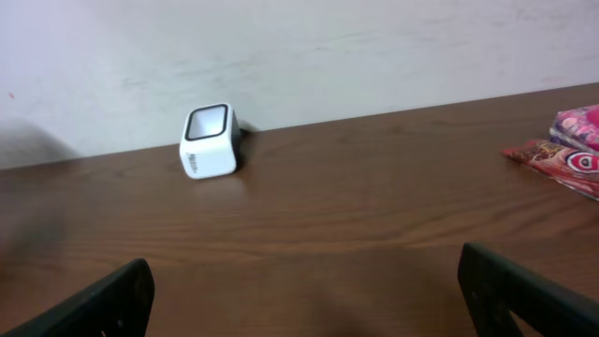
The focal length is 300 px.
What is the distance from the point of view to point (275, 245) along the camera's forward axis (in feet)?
1.139

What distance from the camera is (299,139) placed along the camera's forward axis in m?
0.572

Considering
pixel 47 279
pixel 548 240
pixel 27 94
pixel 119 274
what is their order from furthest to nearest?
1. pixel 27 94
2. pixel 47 279
3. pixel 548 240
4. pixel 119 274

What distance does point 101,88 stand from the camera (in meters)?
0.621

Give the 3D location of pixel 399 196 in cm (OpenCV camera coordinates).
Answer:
(12.8, 3.6, 37.9)

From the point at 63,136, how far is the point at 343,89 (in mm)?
643

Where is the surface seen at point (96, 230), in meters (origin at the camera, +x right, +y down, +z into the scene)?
(-0.295, 0.094, 0.444)

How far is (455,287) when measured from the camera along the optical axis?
26.2cm

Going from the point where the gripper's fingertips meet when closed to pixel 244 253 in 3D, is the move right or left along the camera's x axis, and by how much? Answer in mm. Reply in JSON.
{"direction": "left", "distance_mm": 59}

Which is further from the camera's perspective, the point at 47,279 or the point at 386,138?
the point at 386,138

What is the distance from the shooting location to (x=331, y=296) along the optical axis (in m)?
0.278

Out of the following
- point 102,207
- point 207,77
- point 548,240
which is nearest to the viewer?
point 548,240

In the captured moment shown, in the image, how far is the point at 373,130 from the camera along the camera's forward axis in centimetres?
54.4

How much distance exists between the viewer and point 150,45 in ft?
1.860

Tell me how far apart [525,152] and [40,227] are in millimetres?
717

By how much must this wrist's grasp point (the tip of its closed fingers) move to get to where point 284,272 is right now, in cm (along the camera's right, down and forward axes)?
(-1.3, 7.4, 21.7)

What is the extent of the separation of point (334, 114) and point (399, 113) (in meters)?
0.124

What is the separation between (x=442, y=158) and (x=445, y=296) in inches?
8.89

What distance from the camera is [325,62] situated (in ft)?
1.816

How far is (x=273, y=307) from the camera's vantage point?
0.919ft

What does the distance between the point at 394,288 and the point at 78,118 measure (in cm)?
72.5

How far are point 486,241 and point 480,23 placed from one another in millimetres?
391

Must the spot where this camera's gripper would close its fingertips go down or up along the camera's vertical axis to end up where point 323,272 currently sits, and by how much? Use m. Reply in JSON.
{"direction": "down", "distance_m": 0.070}

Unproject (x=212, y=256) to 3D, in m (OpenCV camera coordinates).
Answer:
(-0.098, 0.104, 0.353)

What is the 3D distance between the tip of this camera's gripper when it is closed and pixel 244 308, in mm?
219

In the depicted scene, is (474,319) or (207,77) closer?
(474,319)
